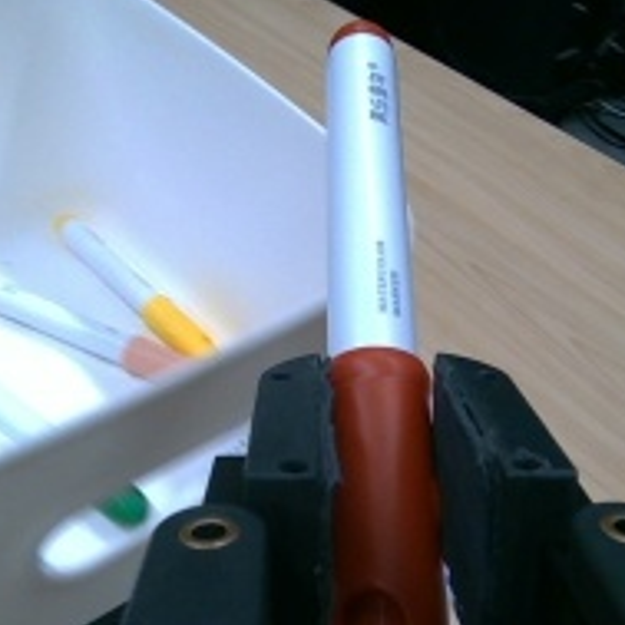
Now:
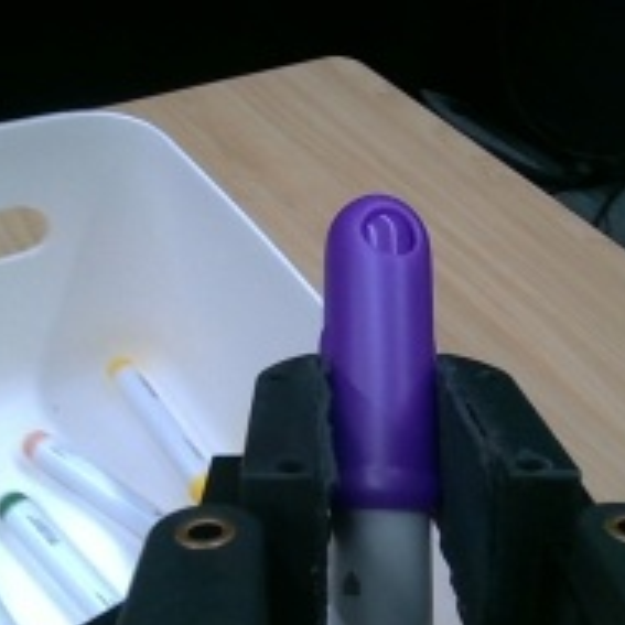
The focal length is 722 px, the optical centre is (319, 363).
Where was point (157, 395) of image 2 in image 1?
[103, 243]
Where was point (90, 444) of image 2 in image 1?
[43, 290]
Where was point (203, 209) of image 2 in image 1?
[129, 25]
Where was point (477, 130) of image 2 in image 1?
hidden
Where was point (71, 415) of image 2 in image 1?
[21, 267]
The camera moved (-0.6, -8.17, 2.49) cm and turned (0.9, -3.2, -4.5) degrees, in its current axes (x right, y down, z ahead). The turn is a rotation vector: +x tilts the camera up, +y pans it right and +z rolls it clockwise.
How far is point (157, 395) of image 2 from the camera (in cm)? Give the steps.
In image 1: (103, 243)
Lens distortion: small
Without the rotation = (103, 243) rotated by (-0.9, 3.2, 4.5) degrees = (156, 242)
Parallax in y = 242 - 395 = -153 px
Pixels from centre = 242 - 363 = -121 px
Depth = (focal length * move down - pixels from centre * move ahead) / parallax = (722 * (-8.17) - (-121) * 2.49) / (-153) = (-5898.74 - (-301.29)) / (-153) = -5597.45 / (-153) = 36.6 cm
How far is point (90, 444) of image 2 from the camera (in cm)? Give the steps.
In image 1: (43, 290)
Lens distortion: small
Without the rotation = (43, 290) rotated by (-0.9, 3.2, 4.5) degrees = (95, 283)
Parallax in y = 283 - 444 = -161 px
Pixels from centre = 283 - 363 = -80 px
Depth = (focal length * move down - pixels from centre * move ahead) / parallax = (722 * (-8.17) - (-80) * 2.49) / (-161) = (-5898.74 - (-199.2)) / (-161) = -5699.54 / (-161) = 35.4 cm
